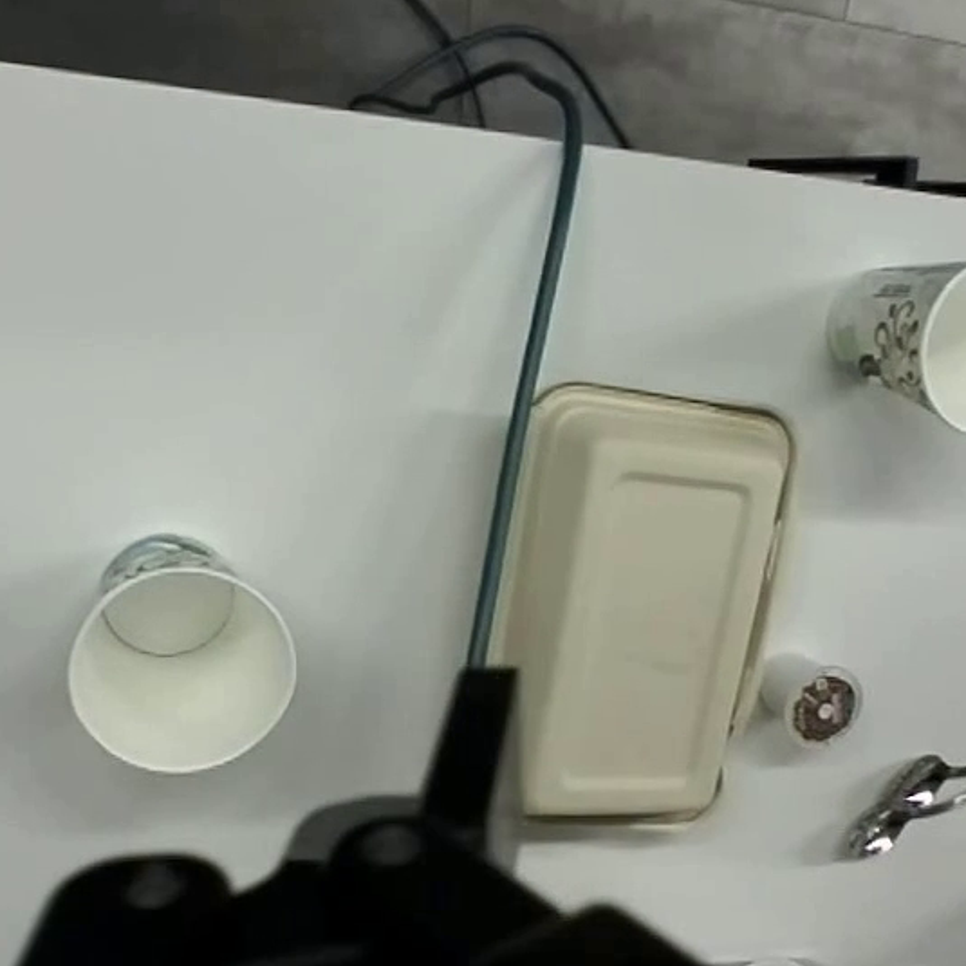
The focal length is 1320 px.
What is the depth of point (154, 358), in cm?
60.0
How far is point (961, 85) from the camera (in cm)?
167.0
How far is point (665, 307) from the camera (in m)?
0.687
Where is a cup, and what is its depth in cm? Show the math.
Location: (185, 643)
Edge pixels: (101, 746), (246, 583)
Span in pixels = √((246 − 101)² + (746 − 583)²) = 218 px
Physical span ≈ 8.8 cm
Distance from the camera = focal length × physical span ÷ span in pixels = 1320 × 8.8 ÷ 218 = 53.3 cm
